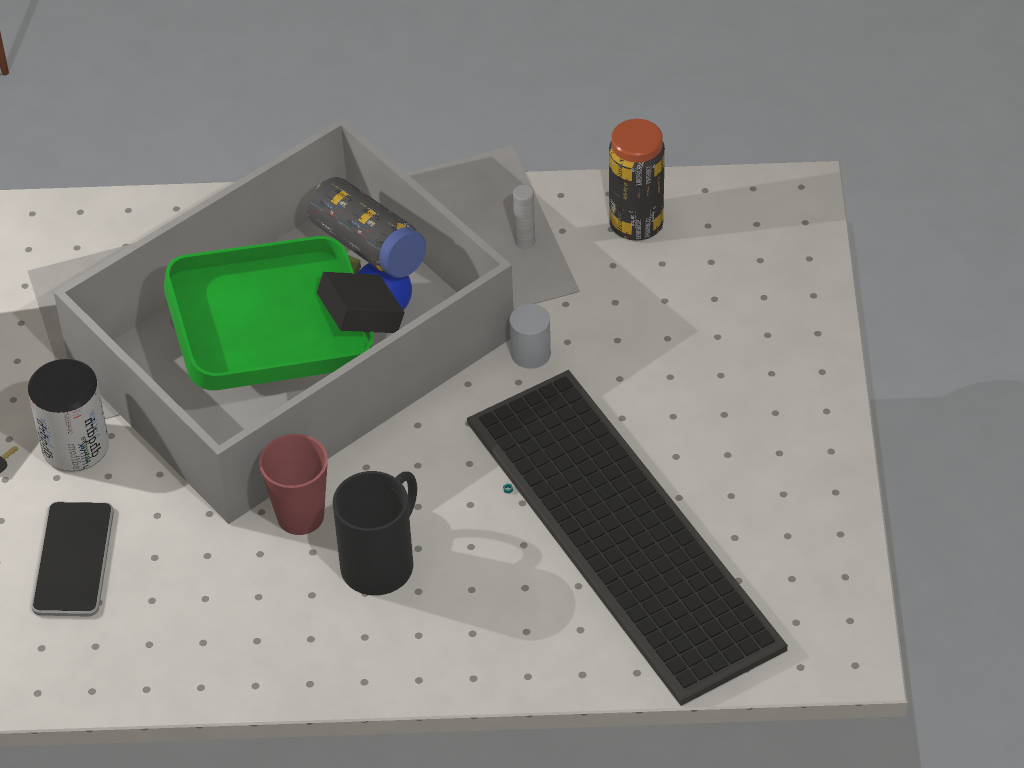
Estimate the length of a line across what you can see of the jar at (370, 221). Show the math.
Actual size ≈ 6.1 cm
Edges: (351, 250), (382, 205)
Size in pixels = √((382 − 351)² + (250 − 205)²) = 55 px
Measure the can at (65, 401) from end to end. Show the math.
Actual size ≈ 12.5 cm
Edges: (57, 360), (79, 470)
Size in pixels = √((79 − 57)² + (470 − 360)²) = 112 px
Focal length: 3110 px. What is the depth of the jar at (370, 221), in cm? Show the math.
Depth = focal length × actual size / size in pixels = 3110 × 6.1 / 55 = 344.9 cm
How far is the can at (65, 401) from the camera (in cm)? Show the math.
Depth = focal length × actual size / size in pixels = 3110 × 12.5 / 112 = 347.1 cm
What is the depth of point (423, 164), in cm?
472.5
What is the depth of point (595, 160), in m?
4.72
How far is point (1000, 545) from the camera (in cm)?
424.1
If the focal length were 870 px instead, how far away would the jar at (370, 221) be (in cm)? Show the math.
Depth = focal length × actual size / size in pixels = 870 × 6.1 / 55 = 96.5 cm
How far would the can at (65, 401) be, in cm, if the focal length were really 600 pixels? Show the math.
Depth = focal length × actual size / size in pixels = 600 × 12.5 / 112 = 67.0 cm
